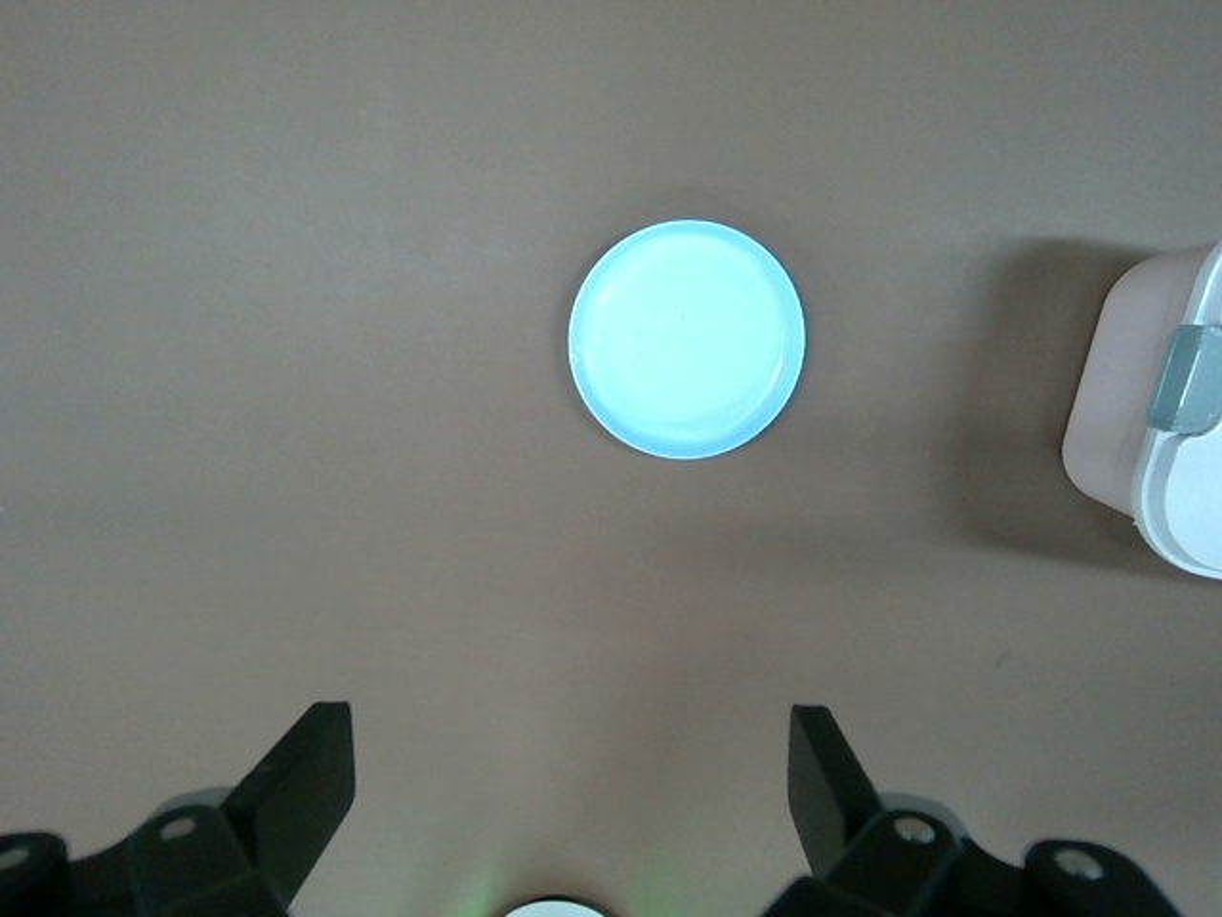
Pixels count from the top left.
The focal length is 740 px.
true width of the blue plate at pixel x=684, y=329: 0.18 m
sensor-to-blue plate at pixel x=684, y=329 distance: 0.59 m
